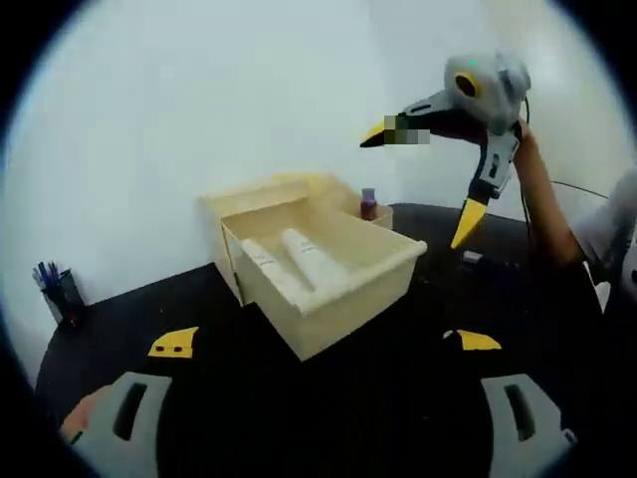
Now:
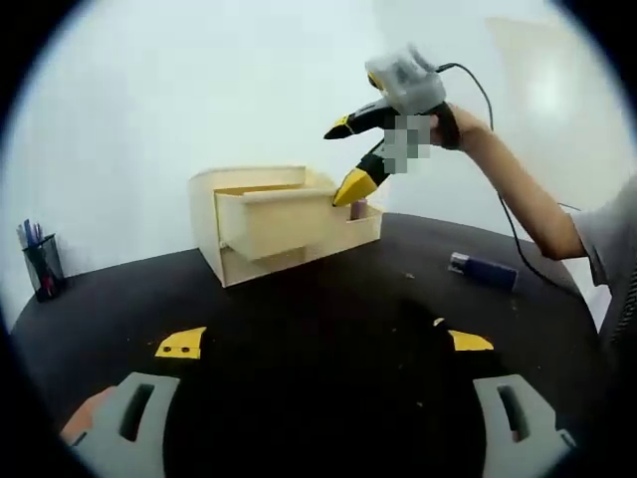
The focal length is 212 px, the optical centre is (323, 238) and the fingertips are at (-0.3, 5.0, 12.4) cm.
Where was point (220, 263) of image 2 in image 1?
[235, 283]
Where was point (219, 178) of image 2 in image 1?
[227, 204]
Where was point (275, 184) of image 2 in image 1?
[283, 202]
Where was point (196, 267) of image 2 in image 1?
[211, 283]
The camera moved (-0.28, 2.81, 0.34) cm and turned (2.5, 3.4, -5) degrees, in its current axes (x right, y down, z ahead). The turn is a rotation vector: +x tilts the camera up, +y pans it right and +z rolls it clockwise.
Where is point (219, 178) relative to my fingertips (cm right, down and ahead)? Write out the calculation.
In image 1: (227, 204)
Lens distortion: too large to triangulate
Depth ≈ 21.0 cm
Right of the camera ≈ -11.7 cm
Down from the camera ≈ -6.7 cm
Offset = (right, down, depth) - fingertips = (-11.7, -6.7, 21.0) - (-0.3, 5.0, 12.4) = (-11.4, -11.7, 8.6) cm
Would closing now pinch that exact spot? no
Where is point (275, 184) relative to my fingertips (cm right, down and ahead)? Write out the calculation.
In image 1: (283, 202)
Lens distortion: small
Without the rotation = (283, 202) rotated by (-2.5, -3.4, 5) degrees = (273, 207)
Shift in y = 207 - 184 = 23 px
Pixels from centre = 207 - 238 = -31 px
Depth = (focal length * move down - pixels from centre * move ahead) / shift = (212 * 2.81 - (-31) * 0.34) / 23 = (595.72 - (-10.54)) / 23 = 606.26 / 23 = 26.4 cm
Right of the camera ≈ -6.2 cm
Down from the camera ≈ -7.0 cm
Offset = (right, down, depth) - fingertips = (-6.2, -7.0, 26.4) - (-0.3, 5.0, 12.4) = (-5.9, -12.0, 14.0) cm
Would closing now pinch that exact spot? no
